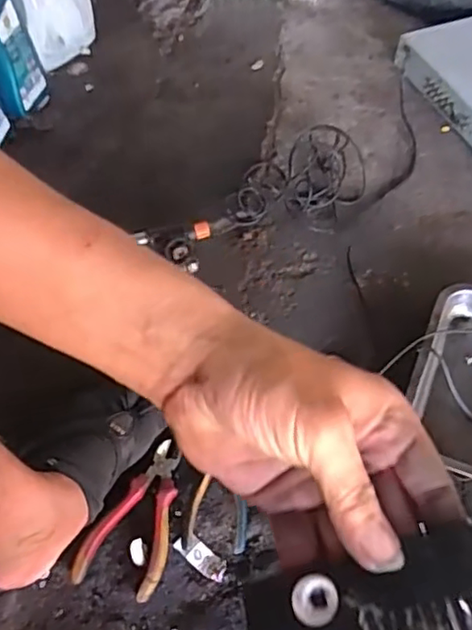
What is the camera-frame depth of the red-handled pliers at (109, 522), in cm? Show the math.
Opposite edges: (172, 440), (73, 584)
Real size across the view ~ 19.5 cm
Apparent size = sqrt((172 - 73)**2 + (584 - 440)**2) = 175 px
Focal length ~ 610 px
Distance = focal length * real size / apparent size = 610 * 19.5 / 175 = 68.0 cm
